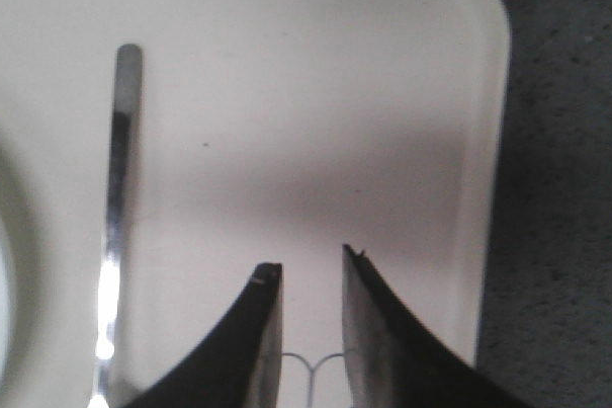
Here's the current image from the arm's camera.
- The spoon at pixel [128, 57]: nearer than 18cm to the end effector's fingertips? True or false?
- true
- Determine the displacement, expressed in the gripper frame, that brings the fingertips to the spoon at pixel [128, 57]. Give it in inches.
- left: 2.9in, up: 1.6in, forward: 3.9in
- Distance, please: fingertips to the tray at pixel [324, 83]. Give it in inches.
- approx. 4.1in
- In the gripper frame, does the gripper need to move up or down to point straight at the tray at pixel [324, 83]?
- up
